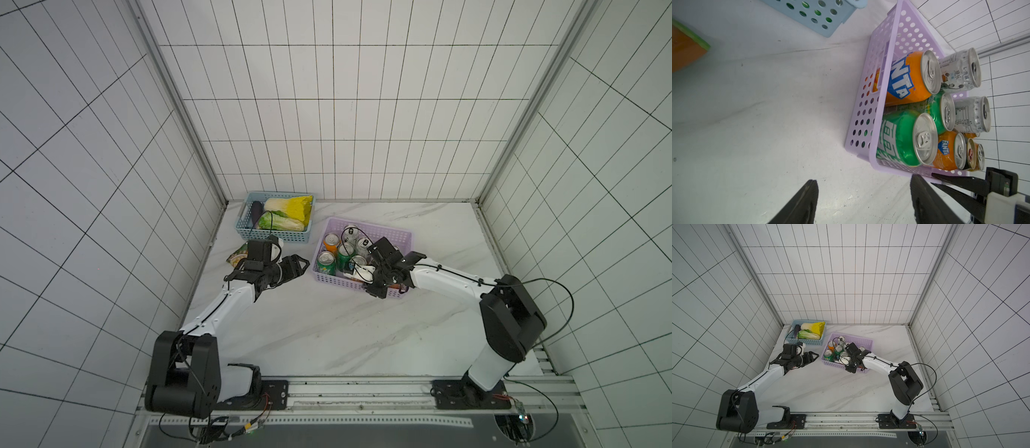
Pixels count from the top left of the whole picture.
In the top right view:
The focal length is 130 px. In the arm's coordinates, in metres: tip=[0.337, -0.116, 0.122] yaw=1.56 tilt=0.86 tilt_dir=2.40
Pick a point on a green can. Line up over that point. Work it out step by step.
Green can: pixel (904, 137)
Going straight down, the gripper lands at: (811, 159)
Gap right in the image ≈ 0.075 m
Gap up in the image ≈ 0.029 m
Image right, in the arm's axes = (cos(yaw), sin(yaw)) = (cos(1.56), sin(1.56)) = (0.011, 1.000)
Image up, in the arm's axes = (-sin(yaw), cos(yaw)) = (-1.000, 0.011)
Move = gap right · image right + gap up · image up = 0.075 · (0.011, 1.000) + 0.029 · (-1.000, 0.011) = (-0.028, 0.075) m
New position = tip + move = (0.337, -0.116) + (-0.028, 0.075) = (0.309, -0.041) m
Distance to move = √((-0.028)² + 0.075²) = 0.080 m
Lined up before the move (within 0.02 m)? 0.080 ≥ 0.02, so no
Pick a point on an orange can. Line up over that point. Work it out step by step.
Orange can: pixel (910, 77)
Going straight down, the gripper lands at: (811, 159)
Gap right in the image ≈ 0.097 m
Gap up in the image ≈ 0.103 m
Image right, in the arm's axes = (cos(yaw), sin(yaw)) = (cos(1.56), sin(1.56)) = (0.011, 1.000)
Image up, in the arm's axes = (-sin(yaw), cos(yaw)) = (-1.000, 0.011)
Move = gap right · image right + gap up · image up = 0.097 · (0.011, 1.000) + 0.103 · (-1.000, 0.011) = (-0.102, 0.098) m
New position = tip + move = (0.337, -0.116) + (-0.102, 0.098) = (0.235, -0.018) m
Distance to move = √((-0.102)² + 0.098²) = 0.141 m
Lined up before the move (within 0.02 m)? 0.141 ≥ 0.02, so no
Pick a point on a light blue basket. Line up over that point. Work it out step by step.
Light blue basket: pixel (815, 17)
Going straight down, the gripper lands at: (811, 159)
Gap right in the image ≈ -0.015 m, ignoring height (the point only appears right of the landing spot because of the viewpoint)
Gap up in the image ≈ 0.172 m
Image right, in the arm's axes = (cos(yaw), sin(yaw)) = (cos(1.56), sin(1.56)) = (0.011, 1.000)
Image up, in the arm's axes = (-sin(yaw), cos(yaw)) = (-1.000, 0.011)
Move = gap right · image right + gap up · image up = -0.015 · (0.011, 1.000) + 0.172 · (-1.000, 0.011) = (-0.172, -0.013) m
New position = tip + move = (0.337, -0.116) + (-0.172, -0.013) = (0.165, -0.129) m
Distance to move = √((-0.172)² + (-0.013)²) = 0.172 m
Lined up before the move (within 0.02 m)? 0.172 ≥ 0.02, so no
